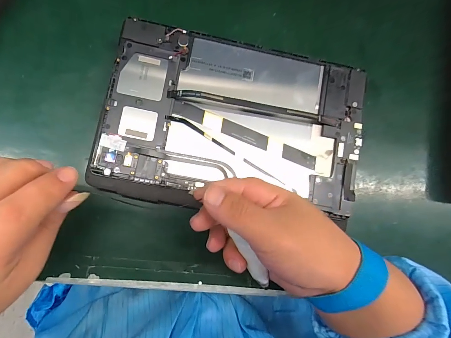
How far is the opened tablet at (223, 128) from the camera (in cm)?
24.7
